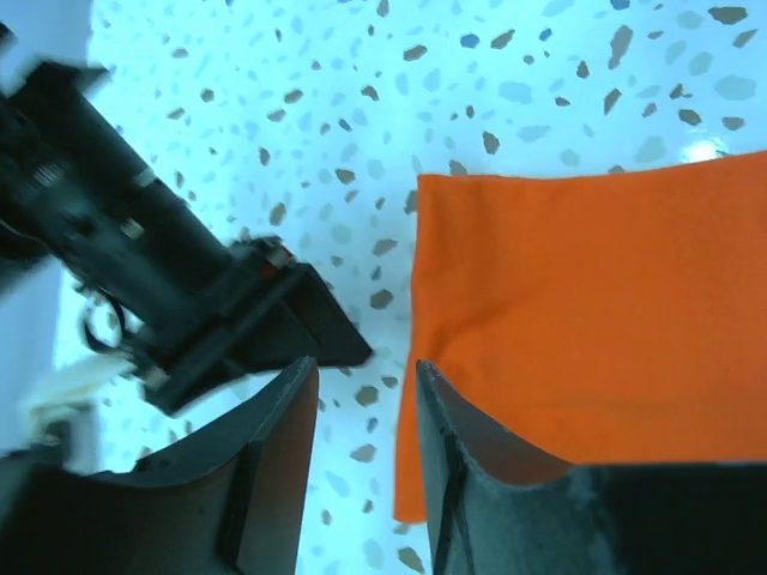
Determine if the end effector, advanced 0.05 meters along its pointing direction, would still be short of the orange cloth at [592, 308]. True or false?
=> true
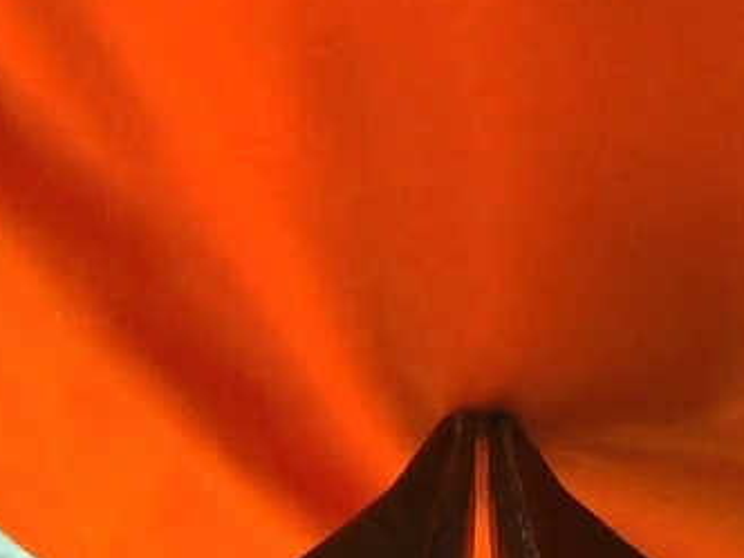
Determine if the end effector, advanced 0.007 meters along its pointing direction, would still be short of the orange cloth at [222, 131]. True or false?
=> true
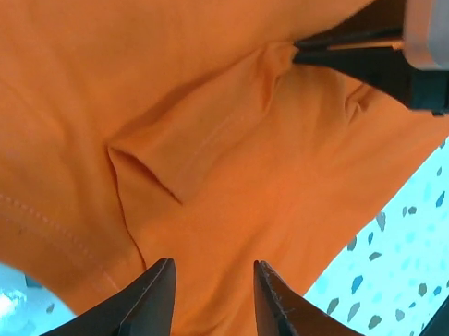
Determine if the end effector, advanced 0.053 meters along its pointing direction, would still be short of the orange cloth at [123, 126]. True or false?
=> true
